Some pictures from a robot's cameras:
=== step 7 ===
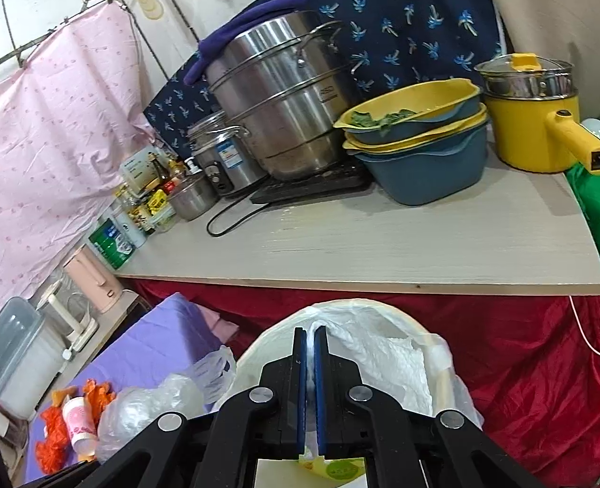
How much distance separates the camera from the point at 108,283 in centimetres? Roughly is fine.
90 cm
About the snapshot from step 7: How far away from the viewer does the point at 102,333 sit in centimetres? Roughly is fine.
77 cm
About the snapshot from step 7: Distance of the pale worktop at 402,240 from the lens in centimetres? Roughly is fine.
36 cm
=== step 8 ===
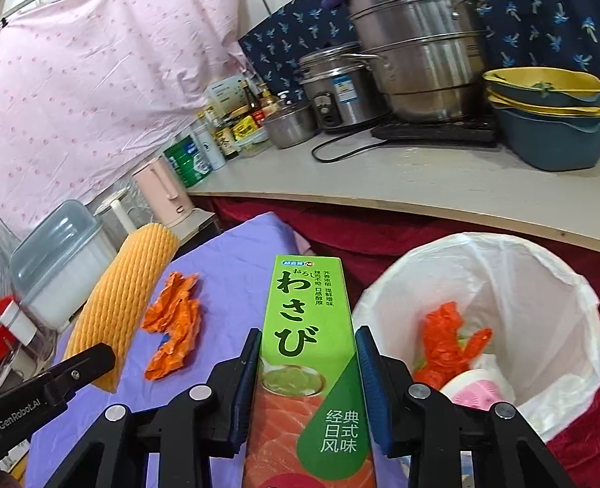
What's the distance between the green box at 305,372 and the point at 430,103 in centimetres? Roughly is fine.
56 cm
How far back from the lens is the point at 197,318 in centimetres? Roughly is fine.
41 cm
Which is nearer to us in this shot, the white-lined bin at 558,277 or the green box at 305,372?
the green box
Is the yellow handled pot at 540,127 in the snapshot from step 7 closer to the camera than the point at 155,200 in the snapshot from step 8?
yes
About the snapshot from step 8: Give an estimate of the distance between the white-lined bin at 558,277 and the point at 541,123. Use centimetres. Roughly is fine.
22 cm
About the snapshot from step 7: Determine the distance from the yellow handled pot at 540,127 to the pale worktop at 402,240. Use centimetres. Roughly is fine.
27 cm
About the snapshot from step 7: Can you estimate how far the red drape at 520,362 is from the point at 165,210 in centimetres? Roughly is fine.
119 cm
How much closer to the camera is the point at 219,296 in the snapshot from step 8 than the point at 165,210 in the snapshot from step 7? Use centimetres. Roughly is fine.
58 cm
